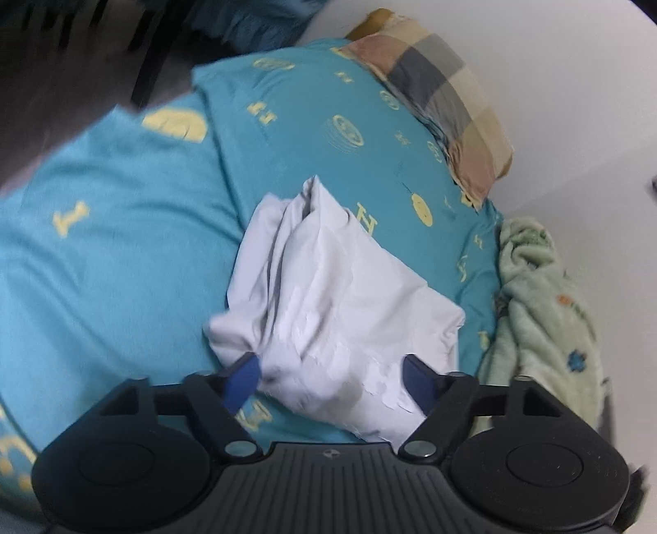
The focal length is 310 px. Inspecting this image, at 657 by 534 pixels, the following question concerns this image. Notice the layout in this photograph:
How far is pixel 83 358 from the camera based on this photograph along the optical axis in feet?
0.489

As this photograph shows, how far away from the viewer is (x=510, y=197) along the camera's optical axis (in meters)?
1.289

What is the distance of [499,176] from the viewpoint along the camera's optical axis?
108.1cm

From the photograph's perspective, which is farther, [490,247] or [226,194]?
[490,247]

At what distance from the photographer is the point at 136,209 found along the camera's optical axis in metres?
0.212

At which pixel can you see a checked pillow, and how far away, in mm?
(444, 107), 848 mm

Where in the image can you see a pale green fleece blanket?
(546, 321)

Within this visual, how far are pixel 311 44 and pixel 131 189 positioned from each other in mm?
782

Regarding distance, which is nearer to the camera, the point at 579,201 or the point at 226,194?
the point at 226,194

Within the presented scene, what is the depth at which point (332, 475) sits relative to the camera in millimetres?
53

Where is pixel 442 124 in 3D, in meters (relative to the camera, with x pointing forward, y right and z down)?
(0.870, 0.363, -0.537)

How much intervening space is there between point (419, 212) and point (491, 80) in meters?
0.925

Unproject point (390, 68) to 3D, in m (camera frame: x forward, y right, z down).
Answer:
(0.760, 0.178, -0.671)

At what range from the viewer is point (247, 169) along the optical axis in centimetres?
31.0

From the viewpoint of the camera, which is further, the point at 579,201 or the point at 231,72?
the point at 579,201

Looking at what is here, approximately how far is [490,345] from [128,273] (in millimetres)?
637

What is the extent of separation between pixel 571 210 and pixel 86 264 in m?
1.553

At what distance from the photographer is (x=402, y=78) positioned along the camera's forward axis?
0.779 metres

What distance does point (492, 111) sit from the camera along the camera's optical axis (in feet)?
2.994
